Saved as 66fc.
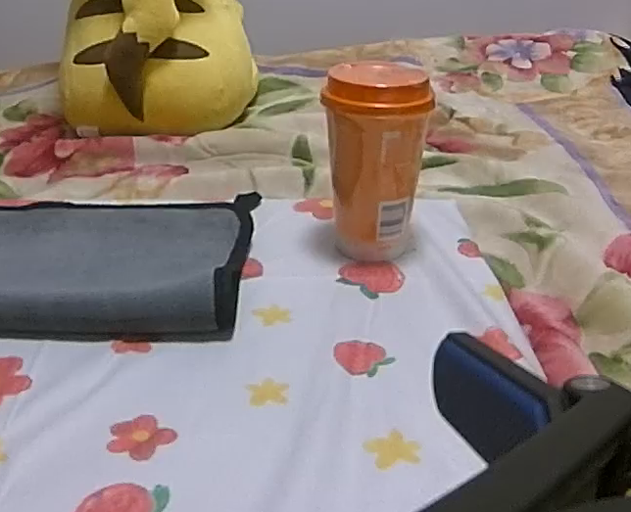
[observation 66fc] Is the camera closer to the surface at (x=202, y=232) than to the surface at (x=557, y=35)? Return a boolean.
true
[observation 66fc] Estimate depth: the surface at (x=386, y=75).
about 500 mm
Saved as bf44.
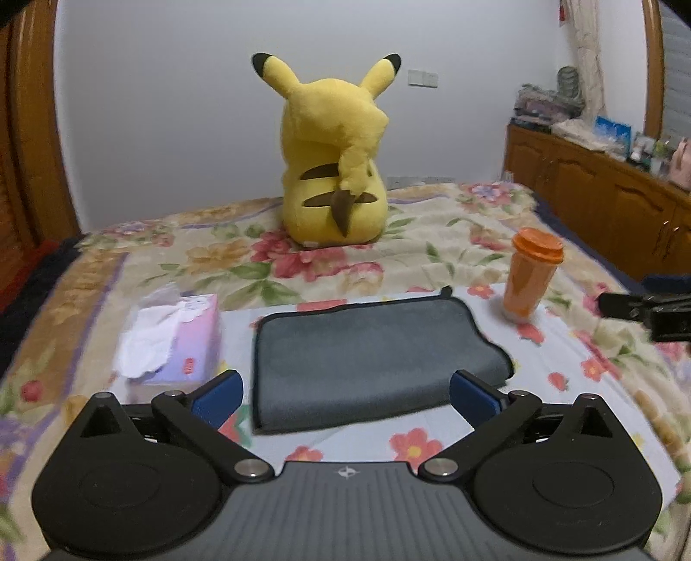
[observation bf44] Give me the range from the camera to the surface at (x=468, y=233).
about 756 mm
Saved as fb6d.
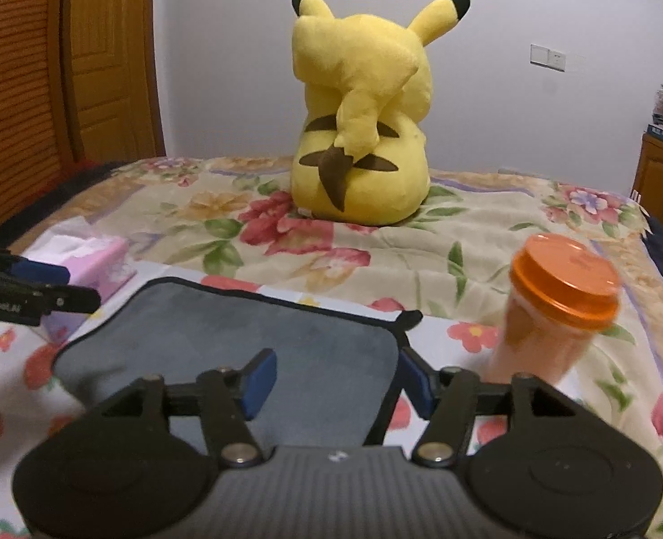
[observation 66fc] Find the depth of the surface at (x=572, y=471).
about 75 mm
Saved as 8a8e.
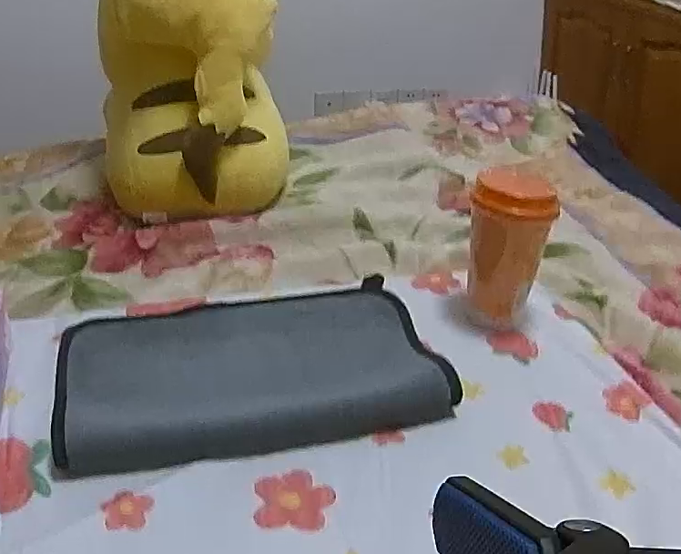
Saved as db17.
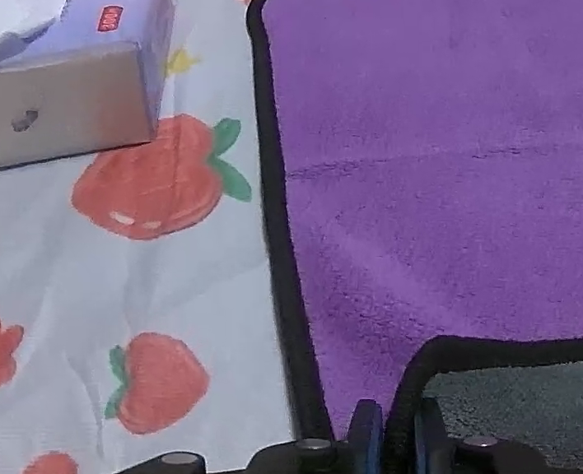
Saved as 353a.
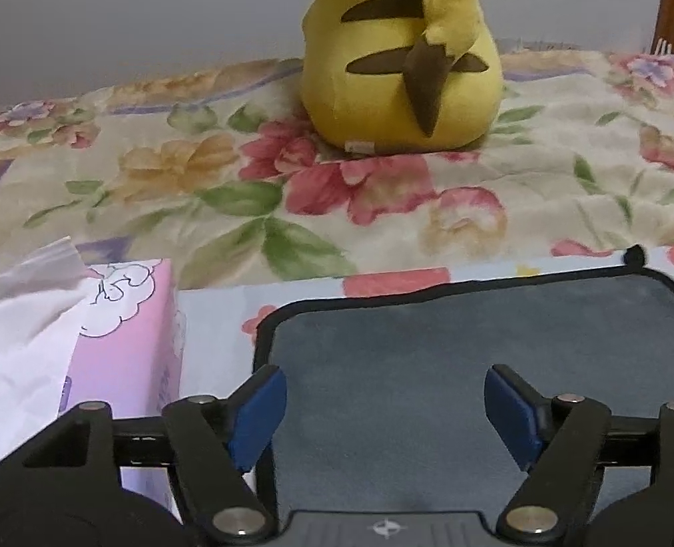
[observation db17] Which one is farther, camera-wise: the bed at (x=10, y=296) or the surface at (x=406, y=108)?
the surface at (x=406, y=108)
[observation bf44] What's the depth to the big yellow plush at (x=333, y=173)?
about 607 mm
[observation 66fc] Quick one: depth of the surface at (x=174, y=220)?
about 582 mm
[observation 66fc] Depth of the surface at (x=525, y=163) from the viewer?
about 753 mm
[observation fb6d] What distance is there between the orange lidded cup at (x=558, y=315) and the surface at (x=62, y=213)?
about 857 mm
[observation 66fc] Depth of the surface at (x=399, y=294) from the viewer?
about 508 mm
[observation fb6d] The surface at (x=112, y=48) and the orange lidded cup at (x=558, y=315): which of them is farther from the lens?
the surface at (x=112, y=48)
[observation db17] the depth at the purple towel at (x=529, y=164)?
about 254 mm
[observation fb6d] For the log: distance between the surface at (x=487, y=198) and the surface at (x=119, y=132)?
about 1679 mm
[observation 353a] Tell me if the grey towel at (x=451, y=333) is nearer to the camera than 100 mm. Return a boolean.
false
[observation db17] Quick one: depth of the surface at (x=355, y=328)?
about 201 mm
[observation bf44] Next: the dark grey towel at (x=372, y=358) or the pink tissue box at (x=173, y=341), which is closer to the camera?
the pink tissue box
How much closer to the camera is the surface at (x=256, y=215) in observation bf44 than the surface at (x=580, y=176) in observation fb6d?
413 mm
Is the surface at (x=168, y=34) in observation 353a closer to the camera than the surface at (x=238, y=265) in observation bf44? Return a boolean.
false
